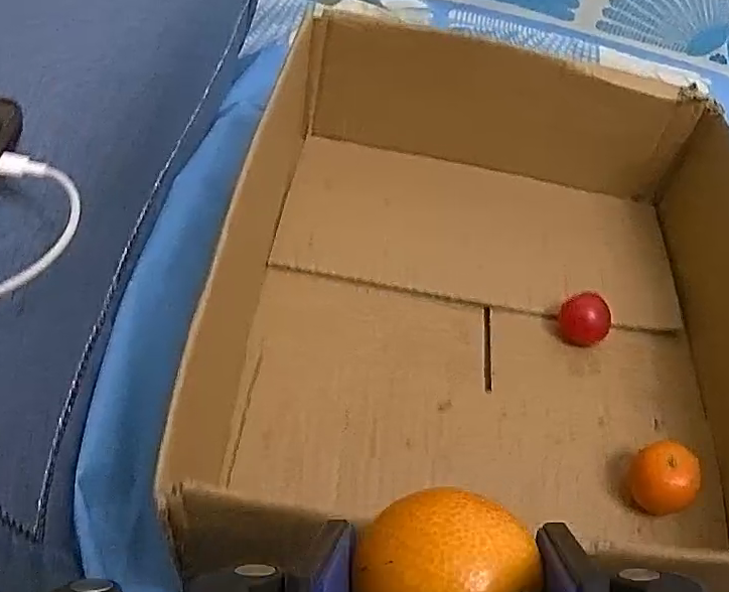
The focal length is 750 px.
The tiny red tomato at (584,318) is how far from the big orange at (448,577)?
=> 0.326 meters
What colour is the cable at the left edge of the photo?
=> White
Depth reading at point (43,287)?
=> 0.316 meters
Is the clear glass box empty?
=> The box is brown cardboard rather than clear glass, and it has small round items inside.
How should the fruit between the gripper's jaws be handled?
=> Hold it firmly enough that it doesn't slip, but gently enough not to bruise or squash it.
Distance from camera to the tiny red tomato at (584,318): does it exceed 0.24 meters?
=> yep
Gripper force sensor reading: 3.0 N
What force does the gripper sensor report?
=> The gripper force sensor reports 3.0 N.
